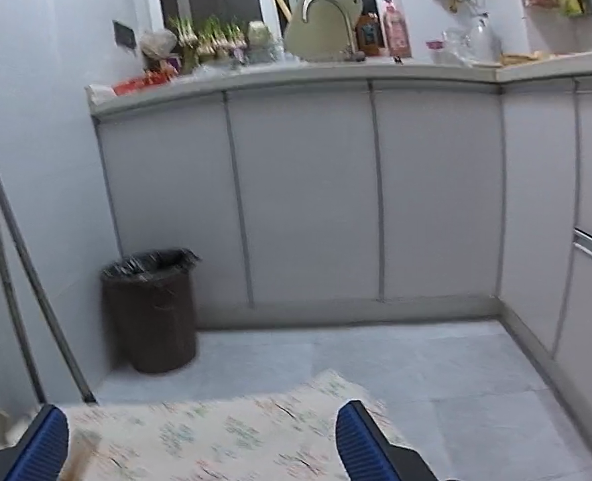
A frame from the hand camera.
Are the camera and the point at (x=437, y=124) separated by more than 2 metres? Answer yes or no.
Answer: No
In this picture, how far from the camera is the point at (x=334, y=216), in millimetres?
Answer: 1196 millimetres
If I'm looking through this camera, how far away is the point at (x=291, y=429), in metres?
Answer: 0.460 metres
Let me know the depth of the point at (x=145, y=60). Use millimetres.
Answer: 1571 millimetres
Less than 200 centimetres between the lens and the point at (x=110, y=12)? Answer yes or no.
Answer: Yes
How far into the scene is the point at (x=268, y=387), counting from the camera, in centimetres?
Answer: 100.5 centimetres
